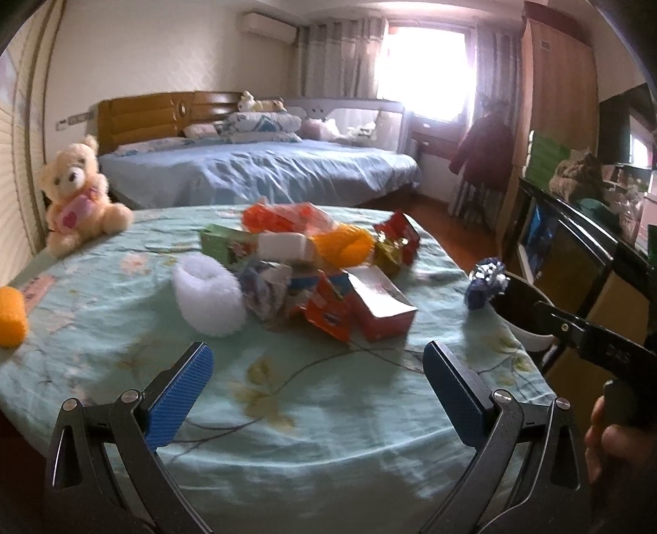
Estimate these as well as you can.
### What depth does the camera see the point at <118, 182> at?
Depth: 39.7 inches.

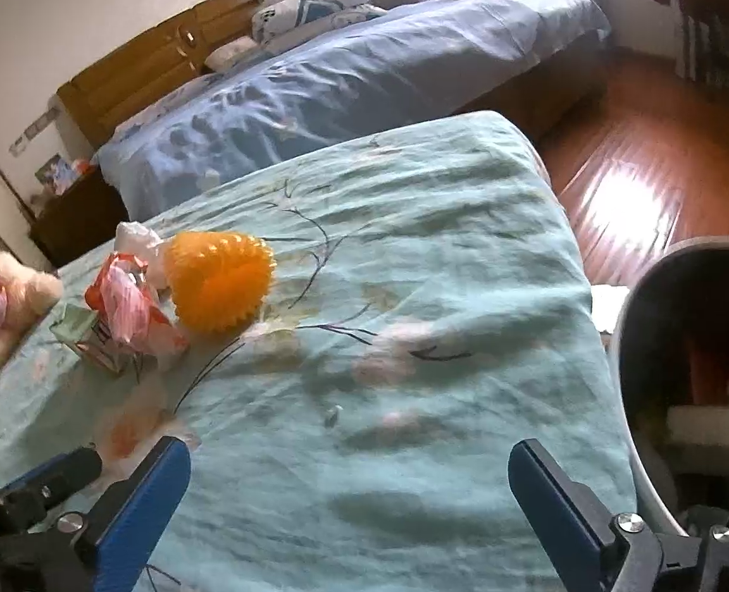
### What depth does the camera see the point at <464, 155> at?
Depth: 10.8 inches.

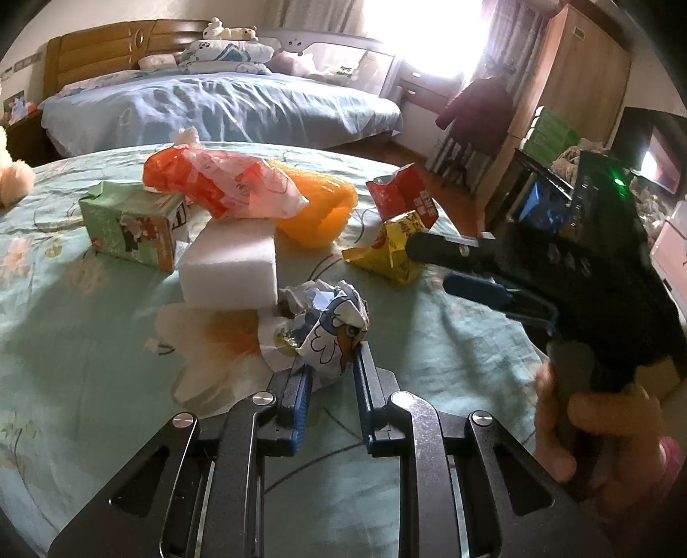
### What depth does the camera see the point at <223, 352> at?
Depth: 5.1 inches.

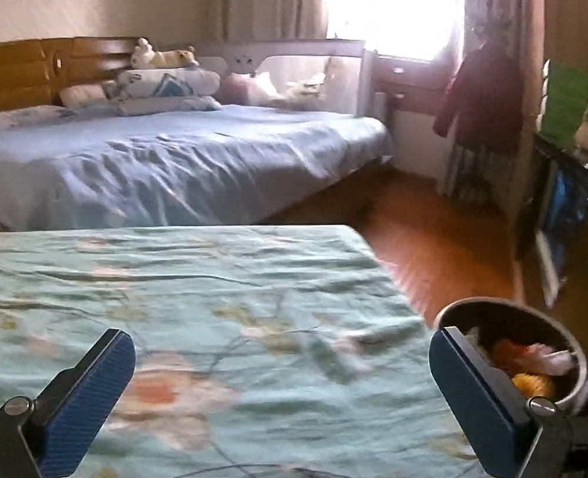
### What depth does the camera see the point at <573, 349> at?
Depth: 12.8 inches.

